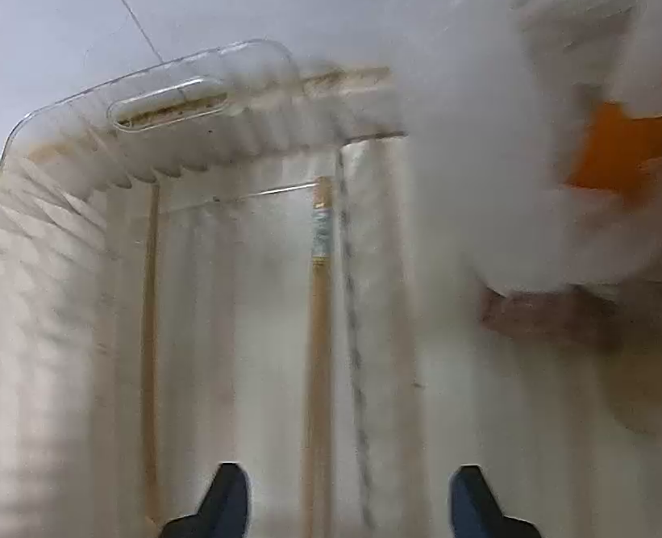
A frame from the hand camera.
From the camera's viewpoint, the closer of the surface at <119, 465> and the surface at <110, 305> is the surface at <119, 465>.
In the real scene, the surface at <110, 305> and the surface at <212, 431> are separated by 10.3 centimetres, point to point.
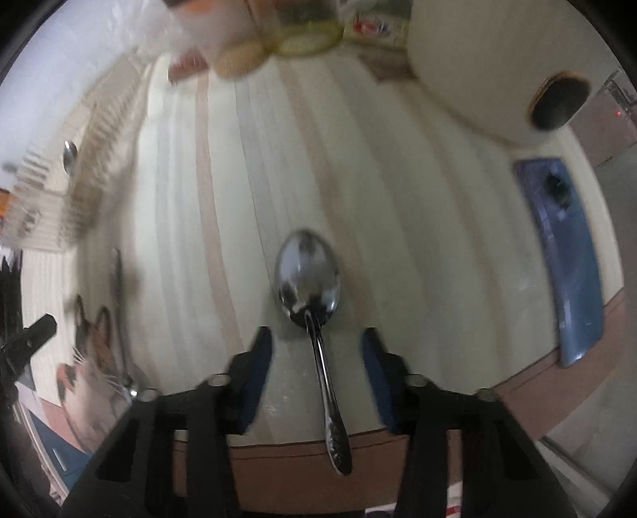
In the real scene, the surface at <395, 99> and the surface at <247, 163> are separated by 12.0 centimetres, point to point.
